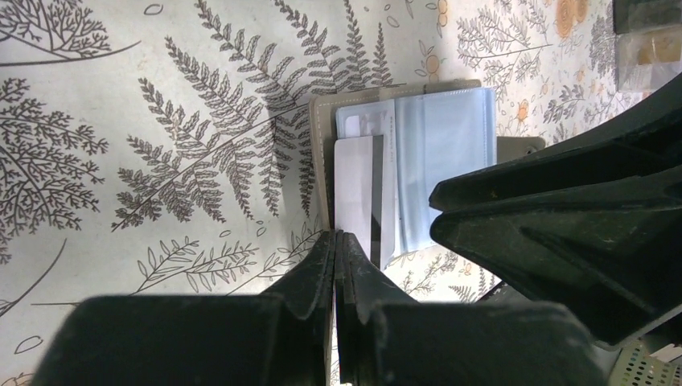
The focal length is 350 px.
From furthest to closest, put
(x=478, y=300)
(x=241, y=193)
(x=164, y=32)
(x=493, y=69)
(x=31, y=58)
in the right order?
(x=478, y=300) → (x=493, y=69) → (x=241, y=193) → (x=164, y=32) → (x=31, y=58)

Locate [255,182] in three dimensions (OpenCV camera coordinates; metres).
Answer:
(-0.039, -0.006, 0.154)

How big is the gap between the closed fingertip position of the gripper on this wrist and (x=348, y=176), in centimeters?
3.7

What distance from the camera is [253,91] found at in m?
0.147

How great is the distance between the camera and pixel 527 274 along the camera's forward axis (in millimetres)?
139

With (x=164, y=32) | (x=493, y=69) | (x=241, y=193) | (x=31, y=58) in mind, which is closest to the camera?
(x=31, y=58)

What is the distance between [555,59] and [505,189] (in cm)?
25.4

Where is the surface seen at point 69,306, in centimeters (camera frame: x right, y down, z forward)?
(-9.4, 3.8, 11.7)

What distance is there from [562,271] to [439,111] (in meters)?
0.109

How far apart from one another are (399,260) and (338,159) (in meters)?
0.092

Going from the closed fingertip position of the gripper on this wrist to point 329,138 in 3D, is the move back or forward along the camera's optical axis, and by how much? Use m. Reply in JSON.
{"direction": "forward", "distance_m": 0.019}

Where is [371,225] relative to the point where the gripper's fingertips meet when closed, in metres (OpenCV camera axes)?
(0.018, -0.003, 0.040)

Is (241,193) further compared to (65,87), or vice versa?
(241,193)

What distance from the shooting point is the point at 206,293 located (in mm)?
151

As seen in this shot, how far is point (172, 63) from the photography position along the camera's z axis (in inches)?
4.98

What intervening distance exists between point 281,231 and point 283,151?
38 mm

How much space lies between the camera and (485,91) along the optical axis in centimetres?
22.0

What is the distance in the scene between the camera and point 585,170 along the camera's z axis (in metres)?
0.142

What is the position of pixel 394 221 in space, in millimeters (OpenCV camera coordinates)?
(31, 15, 205)

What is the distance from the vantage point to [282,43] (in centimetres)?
15.3

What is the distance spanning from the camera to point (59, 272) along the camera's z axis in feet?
0.375

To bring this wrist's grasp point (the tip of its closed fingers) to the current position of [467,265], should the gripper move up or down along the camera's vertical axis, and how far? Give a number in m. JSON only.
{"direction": "down", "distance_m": 0.037}

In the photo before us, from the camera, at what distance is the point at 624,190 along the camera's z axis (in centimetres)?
11.2

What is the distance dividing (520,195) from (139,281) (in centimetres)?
16.1

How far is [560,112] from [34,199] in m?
0.414

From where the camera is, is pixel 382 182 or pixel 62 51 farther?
pixel 382 182
